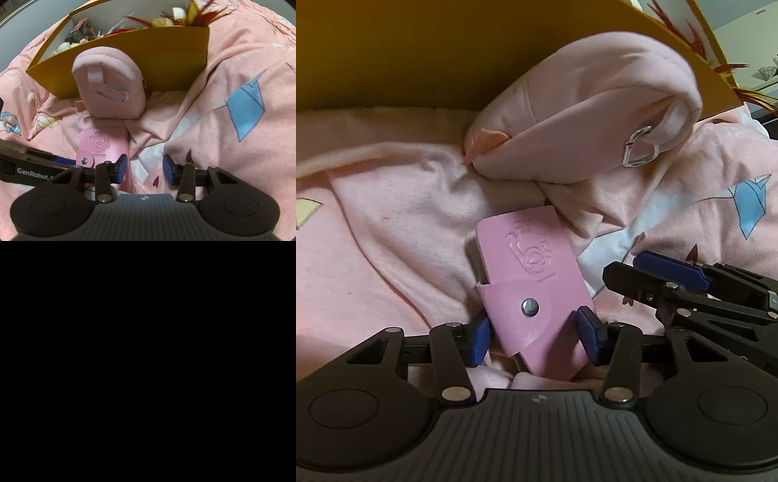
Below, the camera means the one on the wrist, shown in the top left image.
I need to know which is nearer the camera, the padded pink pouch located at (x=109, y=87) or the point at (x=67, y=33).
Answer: The padded pink pouch located at (x=109, y=87)
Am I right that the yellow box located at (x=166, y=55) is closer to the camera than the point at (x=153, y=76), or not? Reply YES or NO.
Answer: YES
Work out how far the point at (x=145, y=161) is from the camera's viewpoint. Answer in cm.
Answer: 19.7 cm
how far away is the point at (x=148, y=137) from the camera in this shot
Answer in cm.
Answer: 19.6 cm
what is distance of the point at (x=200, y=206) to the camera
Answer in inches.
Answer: 1.9 in
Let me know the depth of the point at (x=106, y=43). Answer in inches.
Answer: 5.4 in
